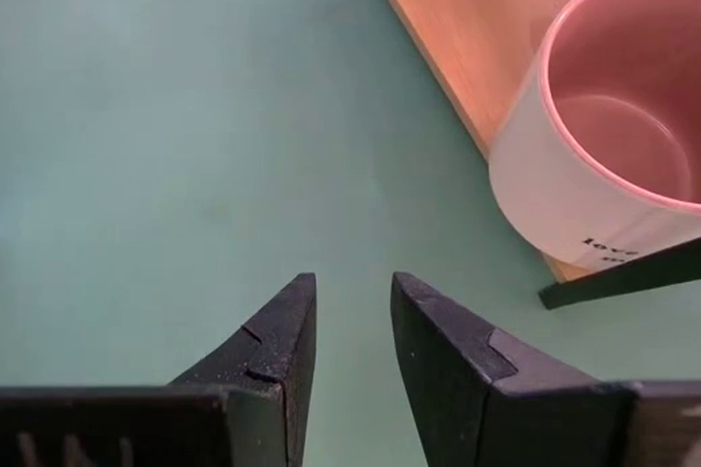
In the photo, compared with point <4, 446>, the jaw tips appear higher.
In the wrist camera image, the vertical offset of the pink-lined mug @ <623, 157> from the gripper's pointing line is 11 mm up.
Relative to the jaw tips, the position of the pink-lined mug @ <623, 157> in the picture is higher.
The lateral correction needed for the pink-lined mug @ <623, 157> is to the right.
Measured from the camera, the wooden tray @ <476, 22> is 272 mm away.
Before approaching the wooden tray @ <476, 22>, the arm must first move 85 mm to the right and 77 mm up.
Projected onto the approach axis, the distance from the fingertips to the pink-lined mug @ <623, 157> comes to 117 mm.
